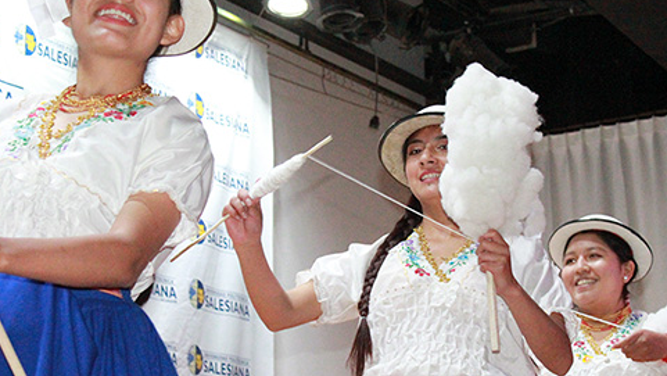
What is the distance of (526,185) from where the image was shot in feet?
7.52

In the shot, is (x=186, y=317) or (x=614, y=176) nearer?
(x=186, y=317)

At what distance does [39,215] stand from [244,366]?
2801 mm

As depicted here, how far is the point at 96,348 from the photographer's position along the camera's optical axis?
1562mm

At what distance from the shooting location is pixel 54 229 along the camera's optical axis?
166 centimetres

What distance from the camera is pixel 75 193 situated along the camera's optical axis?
1685 mm

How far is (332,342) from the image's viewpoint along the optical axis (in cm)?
537

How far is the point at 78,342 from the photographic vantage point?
5.06 ft

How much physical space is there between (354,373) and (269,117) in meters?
2.40

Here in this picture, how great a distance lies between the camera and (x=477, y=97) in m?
2.31

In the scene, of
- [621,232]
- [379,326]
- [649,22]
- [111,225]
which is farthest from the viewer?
[649,22]

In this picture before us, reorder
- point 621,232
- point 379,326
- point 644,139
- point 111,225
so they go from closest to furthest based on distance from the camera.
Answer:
point 111,225 → point 379,326 → point 621,232 → point 644,139

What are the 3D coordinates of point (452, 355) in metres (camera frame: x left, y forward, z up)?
(-0.28, 2.41, -0.40)

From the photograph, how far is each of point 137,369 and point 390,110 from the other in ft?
15.4

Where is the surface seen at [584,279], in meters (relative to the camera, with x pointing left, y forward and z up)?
(-0.93, 3.82, -0.34)

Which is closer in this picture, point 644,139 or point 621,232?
point 621,232

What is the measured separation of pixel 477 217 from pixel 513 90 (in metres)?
0.30

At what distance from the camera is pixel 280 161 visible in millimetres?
5158

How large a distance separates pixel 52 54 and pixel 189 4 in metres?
1.91

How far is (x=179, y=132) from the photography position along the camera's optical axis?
1.80m

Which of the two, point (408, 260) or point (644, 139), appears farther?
point (644, 139)

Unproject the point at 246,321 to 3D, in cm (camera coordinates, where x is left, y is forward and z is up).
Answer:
(38, 443, -58)

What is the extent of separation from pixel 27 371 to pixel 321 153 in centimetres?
416
